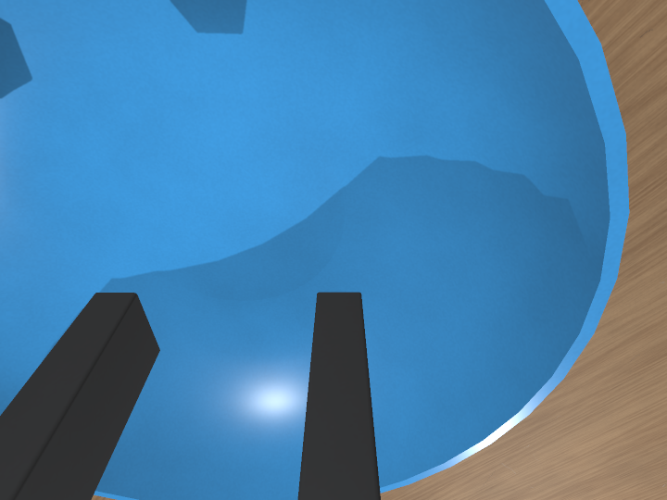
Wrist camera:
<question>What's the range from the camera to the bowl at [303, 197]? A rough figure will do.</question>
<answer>Roughly 12 cm.</answer>
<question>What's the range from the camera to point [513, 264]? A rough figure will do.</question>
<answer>Roughly 10 cm.</answer>
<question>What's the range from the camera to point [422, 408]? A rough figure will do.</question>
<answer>Roughly 13 cm.</answer>
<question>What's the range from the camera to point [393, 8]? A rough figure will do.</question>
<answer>Roughly 8 cm.</answer>
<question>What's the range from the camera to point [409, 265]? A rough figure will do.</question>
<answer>Roughly 13 cm.</answer>
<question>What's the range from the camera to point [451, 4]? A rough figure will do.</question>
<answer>Roughly 7 cm.</answer>
